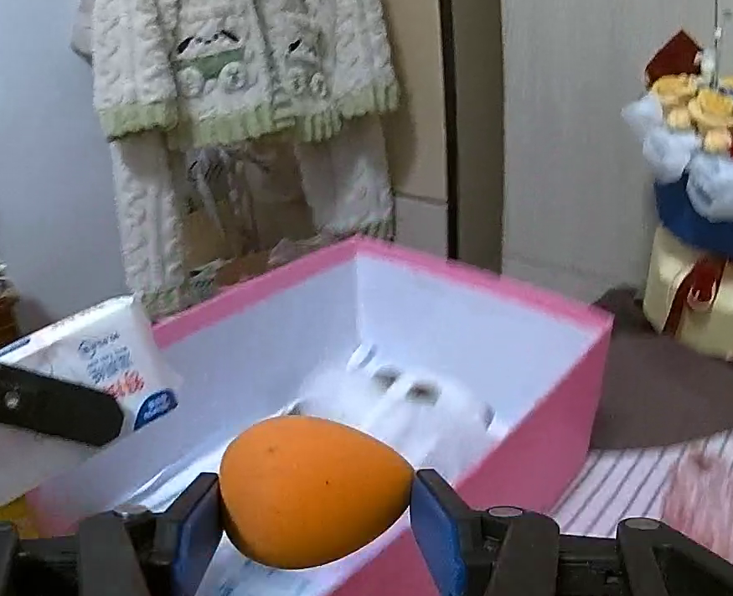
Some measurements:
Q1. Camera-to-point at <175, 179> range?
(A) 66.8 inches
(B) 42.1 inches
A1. (B)

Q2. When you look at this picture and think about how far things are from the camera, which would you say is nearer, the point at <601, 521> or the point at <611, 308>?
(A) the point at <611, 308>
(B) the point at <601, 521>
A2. (B)

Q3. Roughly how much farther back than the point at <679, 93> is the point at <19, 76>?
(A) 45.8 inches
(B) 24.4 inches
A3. (B)

